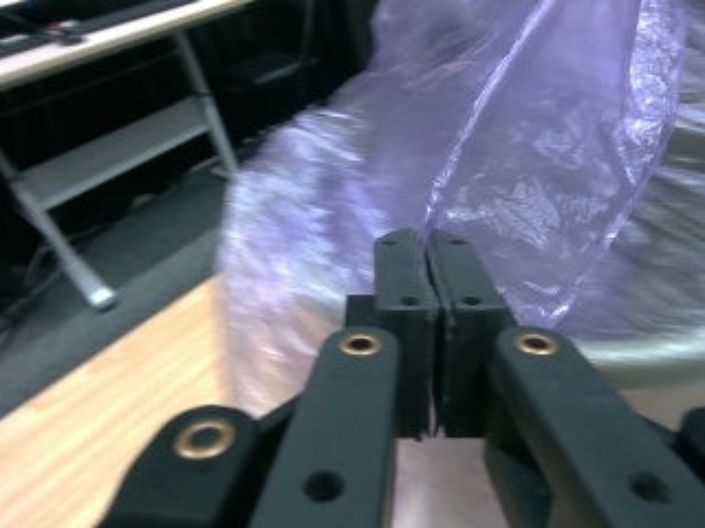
Question: What's the depth of the spot at (x=148, y=311) in this frame (metres)? Use a full sentence.
Answer: The range from the camera to the spot at (x=148, y=311) is 1.55 meters.

Question: I'm trying to tell which is farther from the camera, the spot at (x=457, y=366) or the spot at (x=100, y=278). Use a full sentence.
Answer: Of the spot at (x=457, y=366) and the spot at (x=100, y=278), the more remote from the camera is the spot at (x=100, y=278).

Question: How far is the spot at (x=146, y=80) from the spot at (x=137, y=31) (metres)? Use a full sentence.
Answer: Measured in 3D, the distance from the spot at (x=146, y=80) to the spot at (x=137, y=31) is 0.53 meters.

Question: How far away does the spot at (x=146, y=80) sit from the point where this was shot (metres)? Use a full sentence.
Answer: The z-distance from the camera to the spot at (x=146, y=80) is 1.94 meters.

Question: The spot at (x=430, y=372) is how far from the camera (metres)? Use a full sentence.
Answer: In this image, the depth of the spot at (x=430, y=372) is roughly 0.09 meters.

Question: Which of the two, the spot at (x=137, y=31) or the spot at (x=245, y=157), is further from the camera? Use a full sentence.
Answer: Between the spot at (x=137, y=31) and the spot at (x=245, y=157), the greater distance from the camera belongs to the spot at (x=245, y=157).

Question: Measure the straight-line distance from the spot at (x=430, y=372) to the spot at (x=100, y=278). [metres] Use a full sentence.
Answer: The distance of the spot at (x=430, y=372) from the spot at (x=100, y=278) is about 1.90 meters.

